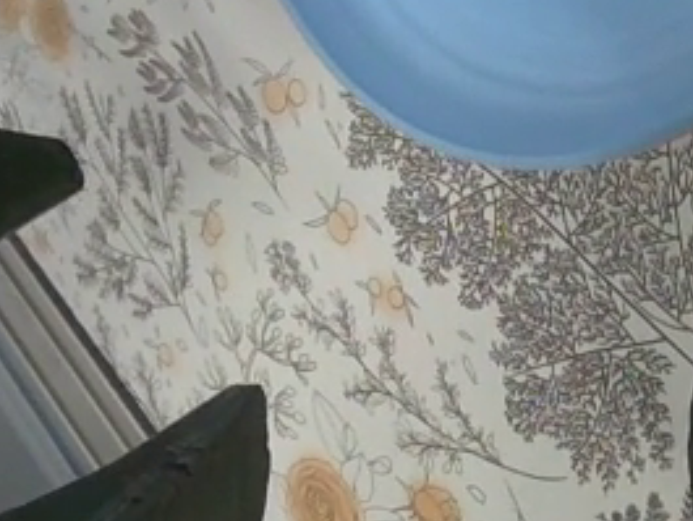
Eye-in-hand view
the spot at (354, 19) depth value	265 mm
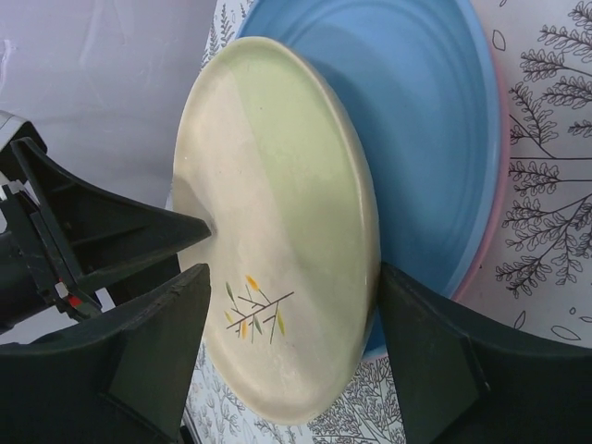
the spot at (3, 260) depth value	215 mm
